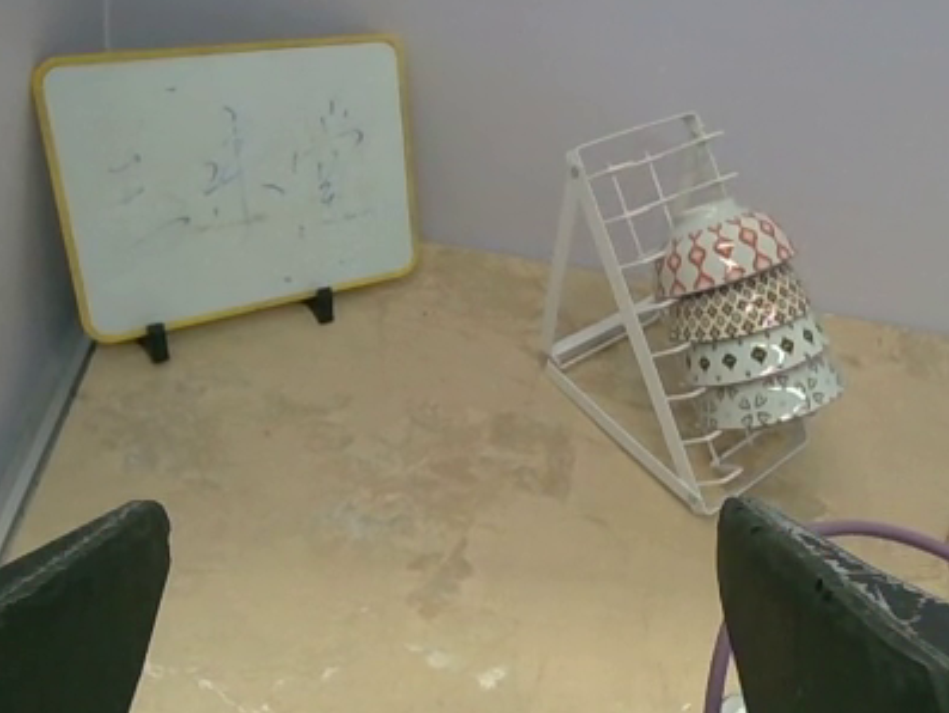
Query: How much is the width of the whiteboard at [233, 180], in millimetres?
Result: 208 millimetres
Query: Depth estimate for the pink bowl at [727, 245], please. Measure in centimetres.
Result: 69.5 centimetres
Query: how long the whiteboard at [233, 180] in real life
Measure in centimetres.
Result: 29.2 centimetres
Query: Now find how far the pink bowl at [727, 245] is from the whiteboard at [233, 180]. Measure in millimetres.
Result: 391 millimetres
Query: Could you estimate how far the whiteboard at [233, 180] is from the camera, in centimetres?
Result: 74.4 centimetres
